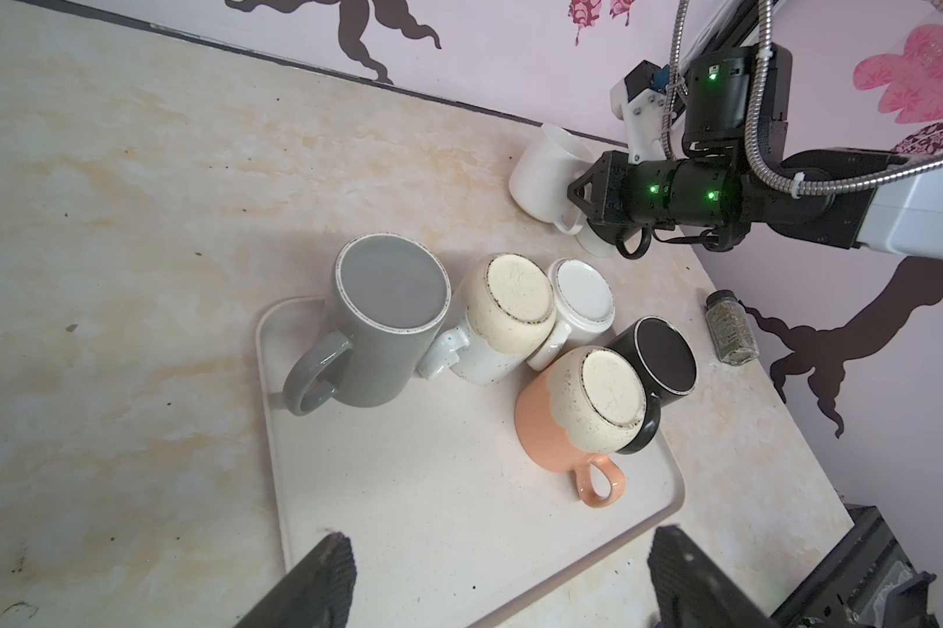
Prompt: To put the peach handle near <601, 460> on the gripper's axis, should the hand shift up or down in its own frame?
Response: down

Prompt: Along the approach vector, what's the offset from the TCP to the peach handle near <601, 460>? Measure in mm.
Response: 196

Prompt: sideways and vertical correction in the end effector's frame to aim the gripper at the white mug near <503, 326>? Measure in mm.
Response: right 6 / down 47

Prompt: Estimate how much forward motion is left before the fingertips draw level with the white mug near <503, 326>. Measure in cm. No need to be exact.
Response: 22

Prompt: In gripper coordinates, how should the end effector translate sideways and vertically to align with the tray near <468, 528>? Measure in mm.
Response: left 23 / down 185

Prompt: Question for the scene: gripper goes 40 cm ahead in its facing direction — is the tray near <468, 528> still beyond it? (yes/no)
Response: no

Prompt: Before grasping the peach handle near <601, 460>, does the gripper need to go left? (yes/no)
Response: no

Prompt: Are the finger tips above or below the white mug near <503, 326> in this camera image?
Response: below

